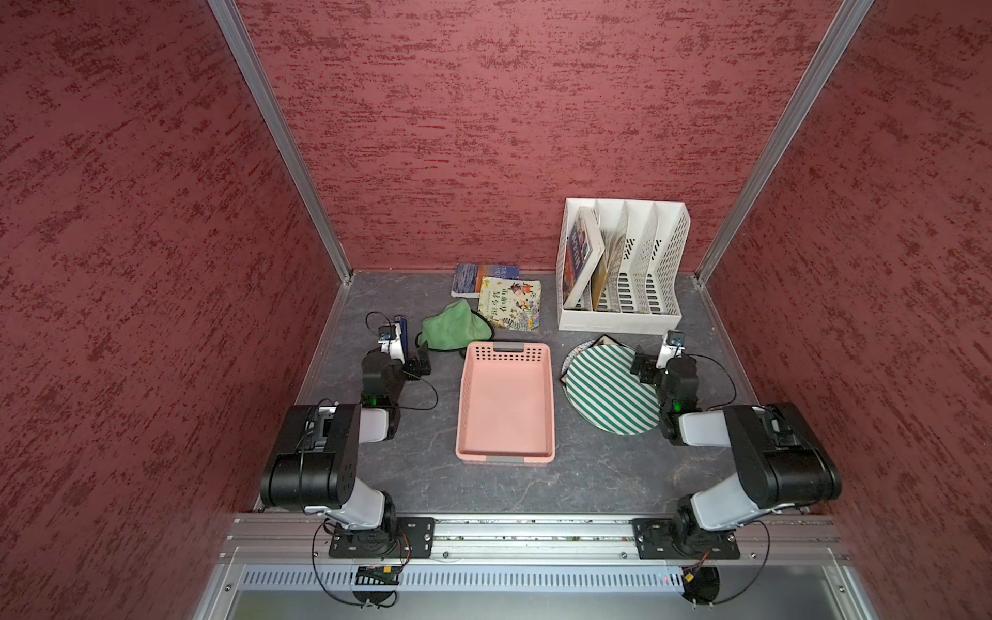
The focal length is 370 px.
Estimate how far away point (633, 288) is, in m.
1.19
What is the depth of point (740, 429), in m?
0.50
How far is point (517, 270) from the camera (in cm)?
123.1
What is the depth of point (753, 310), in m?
1.03
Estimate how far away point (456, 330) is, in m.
1.04
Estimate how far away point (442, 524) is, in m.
0.79
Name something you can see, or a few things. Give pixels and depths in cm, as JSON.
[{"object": "yellow cover comic book", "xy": [607, 268], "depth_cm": 92.2}, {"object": "white file organiser", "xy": [621, 266], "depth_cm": 105.2}, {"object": "white spined book", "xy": [586, 249], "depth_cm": 95.5}]
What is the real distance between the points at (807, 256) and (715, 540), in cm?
64.1
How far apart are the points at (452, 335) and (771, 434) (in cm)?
73.3
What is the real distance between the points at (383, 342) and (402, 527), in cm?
37.8
